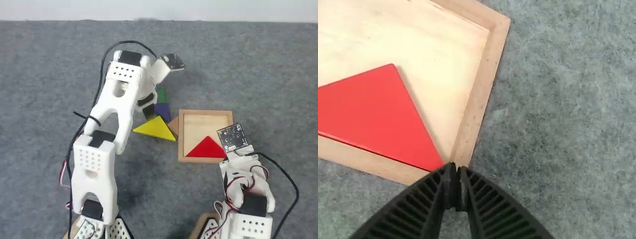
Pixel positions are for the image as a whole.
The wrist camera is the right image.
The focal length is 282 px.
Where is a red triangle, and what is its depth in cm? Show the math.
Location: (360, 125)
Endpoints: (353, 145), (380, 67)
Apparent size = √((380 - 353)² + (145 - 67)²) = 83 px
Real size ≈ 4.4 cm
Distance = focal length × real size / apparent size = 282 × 4.4 / 83 = 14.9 cm
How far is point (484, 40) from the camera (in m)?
0.188
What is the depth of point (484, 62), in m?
0.184
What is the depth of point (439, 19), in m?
0.180
